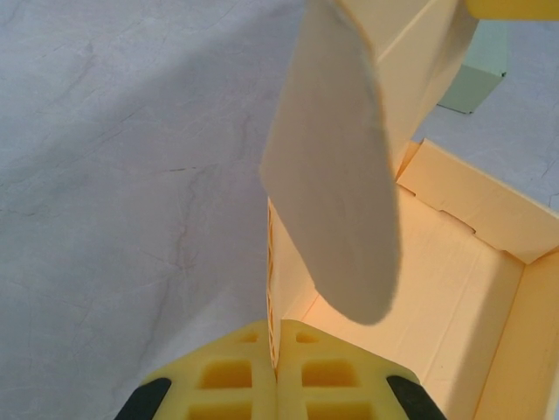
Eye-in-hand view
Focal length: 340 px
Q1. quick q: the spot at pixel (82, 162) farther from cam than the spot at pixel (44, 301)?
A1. yes

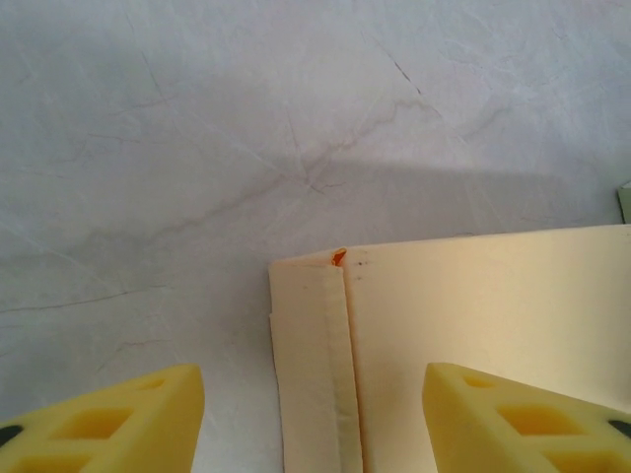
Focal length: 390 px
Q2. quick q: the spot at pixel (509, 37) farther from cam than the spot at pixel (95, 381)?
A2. yes

